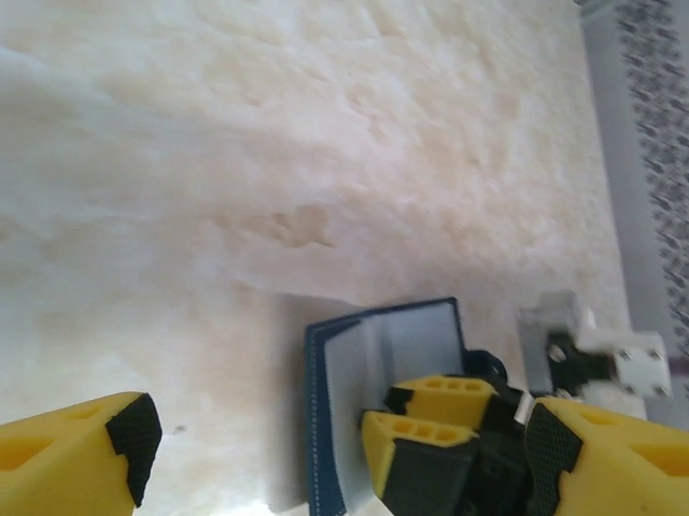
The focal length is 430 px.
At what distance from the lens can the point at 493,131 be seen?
1.411ft

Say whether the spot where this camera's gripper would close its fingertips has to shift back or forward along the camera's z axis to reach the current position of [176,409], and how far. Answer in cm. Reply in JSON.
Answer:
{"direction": "forward", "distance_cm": 9.8}

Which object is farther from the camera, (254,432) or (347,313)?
(347,313)

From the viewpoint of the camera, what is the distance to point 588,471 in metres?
0.072

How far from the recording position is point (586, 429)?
0.242ft

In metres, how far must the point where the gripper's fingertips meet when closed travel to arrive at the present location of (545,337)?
0.119

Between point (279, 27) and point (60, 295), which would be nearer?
point (60, 295)

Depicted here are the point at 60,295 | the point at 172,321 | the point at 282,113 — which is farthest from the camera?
the point at 282,113

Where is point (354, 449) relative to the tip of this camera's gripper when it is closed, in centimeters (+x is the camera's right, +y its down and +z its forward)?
(0.9, 7.2, 14.4)

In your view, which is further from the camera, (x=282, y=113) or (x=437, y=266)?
(x=437, y=266)

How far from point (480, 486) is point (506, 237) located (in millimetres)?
279

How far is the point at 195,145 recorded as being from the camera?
217 mm

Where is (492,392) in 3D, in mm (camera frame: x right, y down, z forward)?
(86, 73, 234)

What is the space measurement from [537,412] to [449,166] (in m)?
0.306

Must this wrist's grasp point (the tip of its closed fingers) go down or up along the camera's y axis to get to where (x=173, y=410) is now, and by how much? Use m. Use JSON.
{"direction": "down", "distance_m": 0.033}

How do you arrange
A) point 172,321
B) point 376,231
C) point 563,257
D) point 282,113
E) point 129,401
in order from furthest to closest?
1. point 563,257
2. point 376,231
3. point 282,113
4. point 172,321
5. point 129,401

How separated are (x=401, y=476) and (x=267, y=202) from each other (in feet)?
0.520

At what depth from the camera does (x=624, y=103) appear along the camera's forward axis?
2.252 ft

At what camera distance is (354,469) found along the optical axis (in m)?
0.236

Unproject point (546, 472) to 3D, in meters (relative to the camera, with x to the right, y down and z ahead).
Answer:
(0.043, 0.043, 0.086)

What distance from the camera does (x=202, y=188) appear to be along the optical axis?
0.216 meters

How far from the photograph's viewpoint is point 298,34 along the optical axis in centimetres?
27.6

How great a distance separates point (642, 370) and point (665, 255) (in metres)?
0.616

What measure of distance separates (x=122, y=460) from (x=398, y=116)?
12.07 inches

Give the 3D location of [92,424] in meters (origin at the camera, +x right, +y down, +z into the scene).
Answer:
(-0.044, 0.029, 0.075)

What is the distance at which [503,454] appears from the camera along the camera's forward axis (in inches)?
7.23

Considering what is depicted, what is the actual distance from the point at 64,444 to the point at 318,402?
0.537 ft
